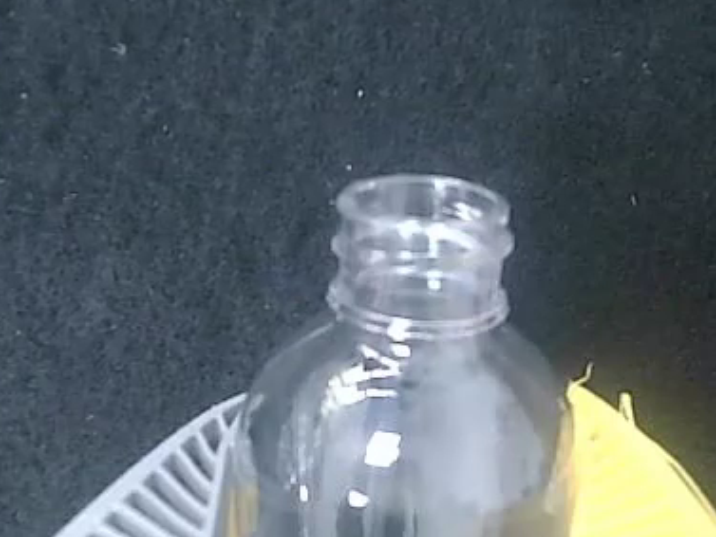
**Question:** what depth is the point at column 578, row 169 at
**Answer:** 156 mm.

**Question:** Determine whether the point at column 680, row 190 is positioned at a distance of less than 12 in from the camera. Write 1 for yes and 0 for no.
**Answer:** 1

